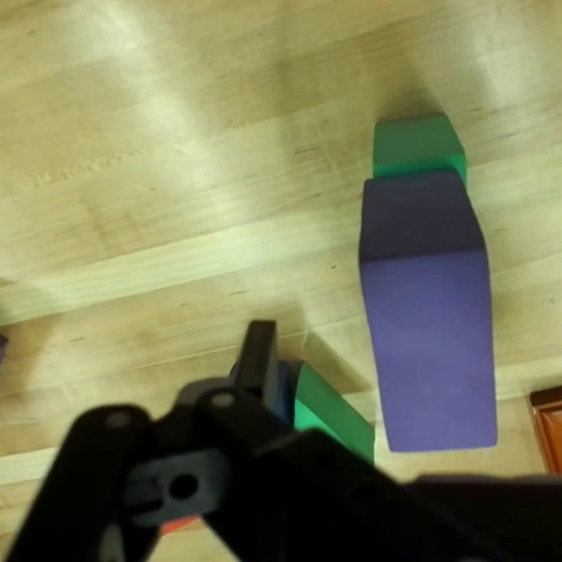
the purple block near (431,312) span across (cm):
4
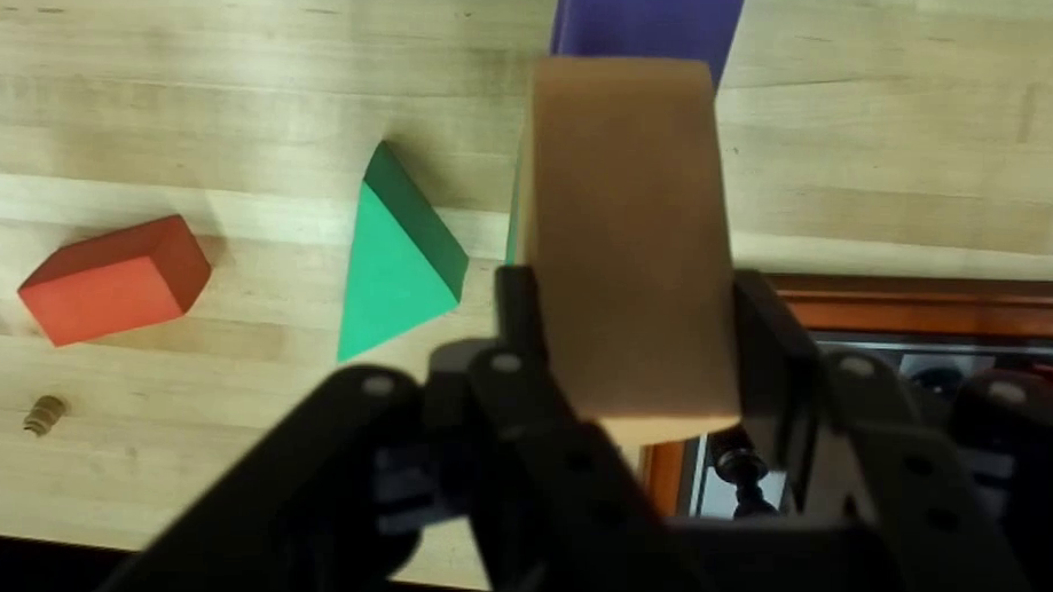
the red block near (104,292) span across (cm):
5
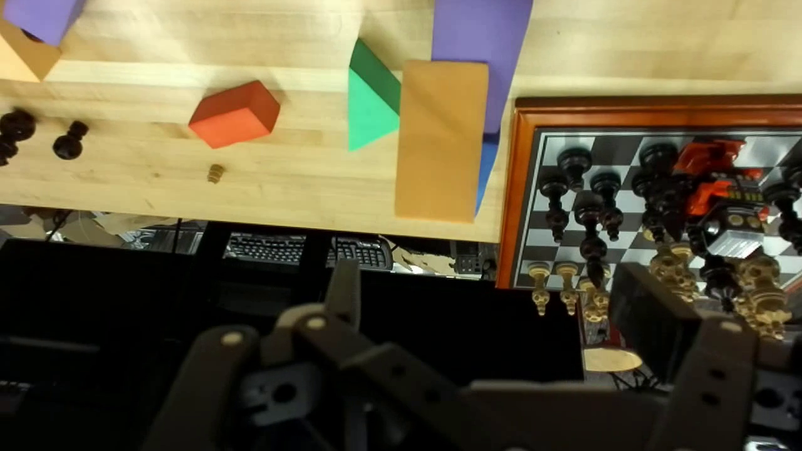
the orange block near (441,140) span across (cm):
4
